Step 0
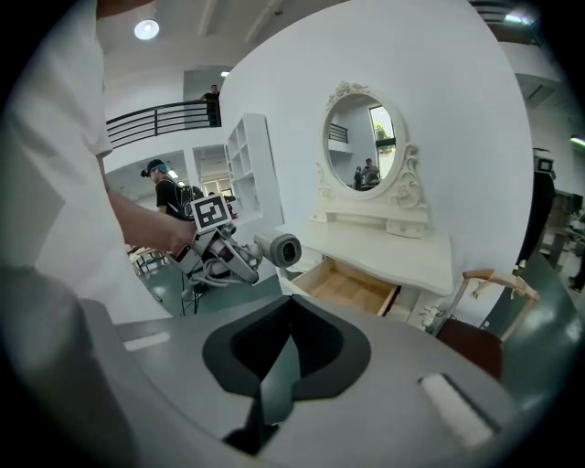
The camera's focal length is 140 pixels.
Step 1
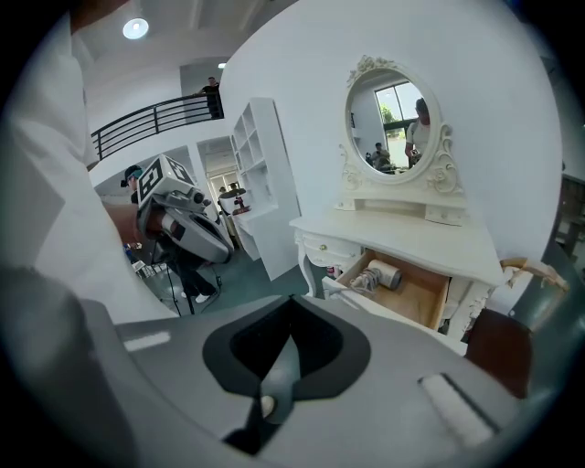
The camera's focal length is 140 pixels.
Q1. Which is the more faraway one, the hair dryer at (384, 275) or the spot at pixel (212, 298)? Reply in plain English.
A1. My answer is the spot at pixel (212, 298).

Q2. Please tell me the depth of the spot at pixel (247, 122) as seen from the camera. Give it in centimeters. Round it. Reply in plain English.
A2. Estimated at 136 centimeters.

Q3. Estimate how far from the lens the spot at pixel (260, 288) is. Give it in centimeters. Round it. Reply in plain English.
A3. I'd say 156 centimeters.

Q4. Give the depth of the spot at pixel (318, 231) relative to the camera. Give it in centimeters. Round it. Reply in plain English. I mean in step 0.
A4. Its depth is about 84 centimeters.

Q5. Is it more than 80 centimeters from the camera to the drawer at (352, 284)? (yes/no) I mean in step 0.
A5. no

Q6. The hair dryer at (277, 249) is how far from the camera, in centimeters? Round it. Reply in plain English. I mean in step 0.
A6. I'd say 25 centimeters.

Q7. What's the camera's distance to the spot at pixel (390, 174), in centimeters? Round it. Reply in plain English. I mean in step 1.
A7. I'd estimate 67 centimeters.

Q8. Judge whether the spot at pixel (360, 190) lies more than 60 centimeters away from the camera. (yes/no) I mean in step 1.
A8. yes

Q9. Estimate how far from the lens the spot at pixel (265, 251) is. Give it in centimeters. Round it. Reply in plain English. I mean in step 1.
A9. Approximately 154 centimeters.

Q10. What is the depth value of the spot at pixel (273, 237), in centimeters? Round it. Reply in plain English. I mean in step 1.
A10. 156 centimeters from the camera.

